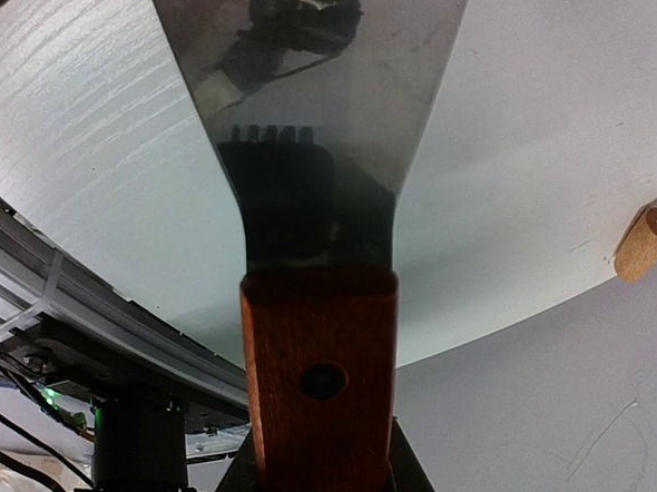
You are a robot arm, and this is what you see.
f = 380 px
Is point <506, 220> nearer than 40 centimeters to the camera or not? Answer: Yes
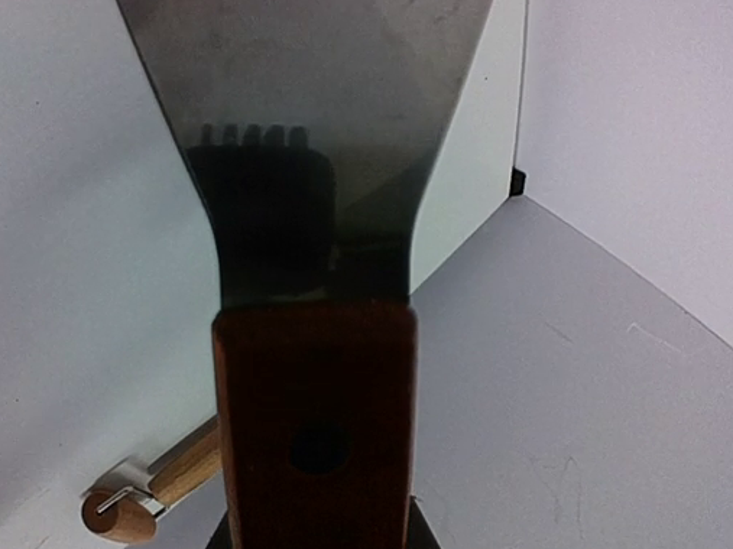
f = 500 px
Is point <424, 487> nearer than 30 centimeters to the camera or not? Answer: No
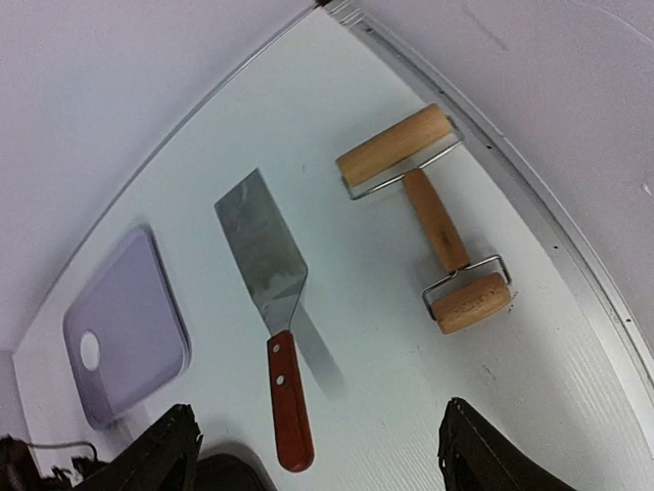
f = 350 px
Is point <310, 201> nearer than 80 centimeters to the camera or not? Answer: Yes
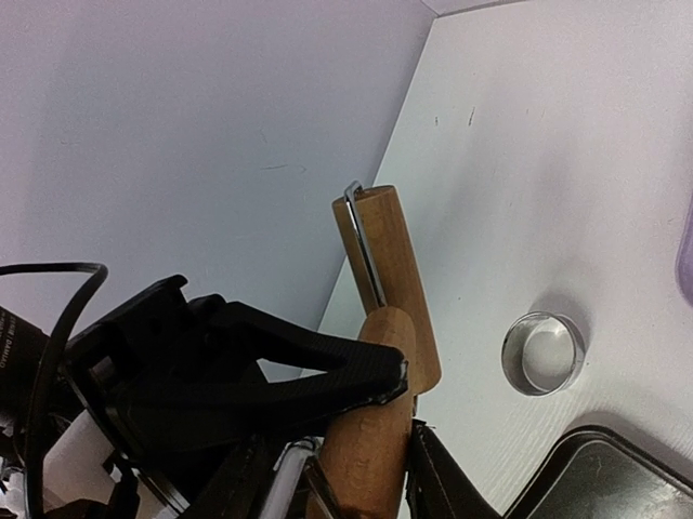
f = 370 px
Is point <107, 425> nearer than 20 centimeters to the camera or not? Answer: Yes
